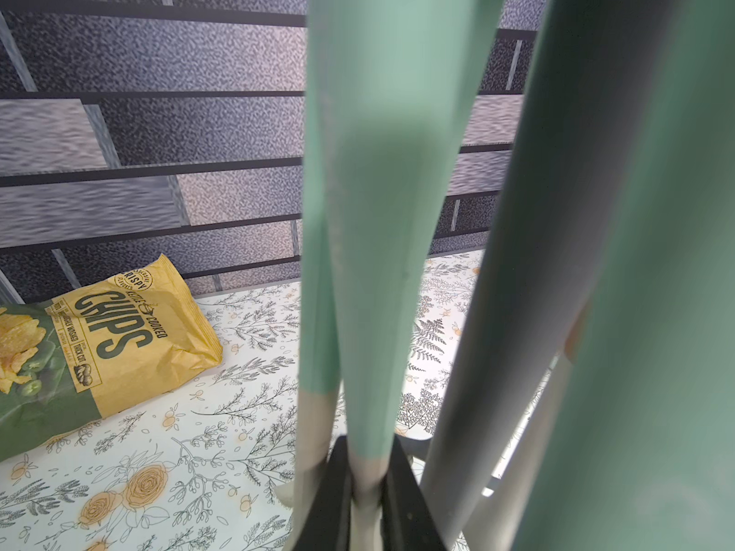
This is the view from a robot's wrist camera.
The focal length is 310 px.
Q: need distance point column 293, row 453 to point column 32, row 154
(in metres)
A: Approx. 0.486 m.
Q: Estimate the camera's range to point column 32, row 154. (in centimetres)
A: Approx. 39.2 cm.
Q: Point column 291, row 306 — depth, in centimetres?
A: Approx. 52.8 cm.
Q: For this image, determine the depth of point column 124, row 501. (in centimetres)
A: Approx. 30.0 cm.
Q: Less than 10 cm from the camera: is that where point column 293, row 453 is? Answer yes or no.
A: No.
